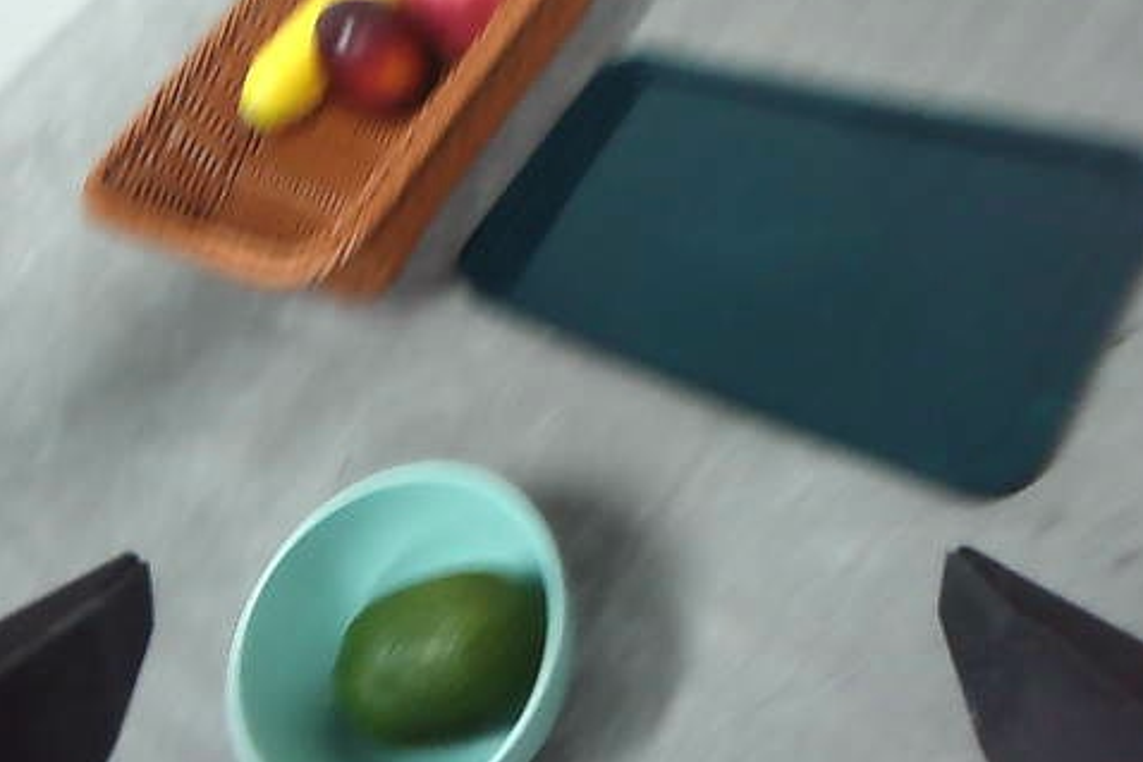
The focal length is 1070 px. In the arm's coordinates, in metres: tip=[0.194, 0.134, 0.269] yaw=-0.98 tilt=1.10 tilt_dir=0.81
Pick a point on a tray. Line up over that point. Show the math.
Tray: at (838, 295)
Where the gripper would land: below the image
Offset right in the image ≈ 0.026 m
Offset up in the image ≈ 0.222 m
Image right, in the arm's axes = (cos(yaw), sin(yaw)) = (cos(-0.98), sin(-0.98)) = (0.557, -0.830)
Image up, in the arm's axes = (-sin(yaw), cos(yaw)) = (0.830, 0.557)
Move = offset right × image right + offset up × image up = 0.026 × (0.557, -0.830) + 0.222 × (0.830, 0.557) = (0.199, 0.102) m
New position = tip + move = (0.194, 0.134) + (0.199, 0.102) = (0.393, 0.236) m
Length of the move = √(0.199² + 0.102²) = 0.224 m
Lined up to begin with (within 0.02 m)? 0.224 ≥ 0.02, so no
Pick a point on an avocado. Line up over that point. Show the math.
Avocado: at (443, 655)
Where the gripper would land: below the image
Offset right in the image ≈ -0.117 m
Offset up in the image ≈ 0.084 m
Image right, in the arm's axes = (cos(yaw), sin(yaw)) = (cos(-0.98), sin(-0.98)) = (0.557, -0.830)
Image up, in the arm's axes = (-sin(yaw), cos(yaw)) = (0.830, 0.557)
Move = offset right × image right + offset up × image up = -0.117 × (0.557, -0.830) + 0.084 × (0.830, 0.557) = (0.005, 0.144) m
New position = tip + move = (0.194, 0.134) + (0.005, 0.144) = (0.199, 0.278) m
Length of the move = √(0.005² + 0.144²) = 0.144 m
Lined up to begin with (within 0.02 m)? 0.144 ≥ 0.02, so no
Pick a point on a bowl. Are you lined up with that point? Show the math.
Bowl: at (292, 646)
Where the gripper would land: below the image
Offset right in the image ≈ -0.180 m
Offset up in the image ≈ 0.099 m
Image right, in the arm's axes = (cos(yaw), sin(yaw)) = (cos(-0.98), sin(-0.98)) = (0.557, -0.830)
Image up, in the arm's axes = (-sin(yaw), cos(yaw)) = (0.830, 0.557)
Move = offset right × image right + offset up × image up = -0.180 × (0.557, -0.830) + 0.099 × (0.830, 0.557) = (-0.018, 0.205) m
New position = tip + move = (0.194, 0.134) + (-0.018, 0.205) = (0.176, 0.339) m
Length of the move = √((-0.018)² + 0.205²) = 0.206 m
Lined up (within 0.02 m)? 0.206 ≥ 0.02, so no
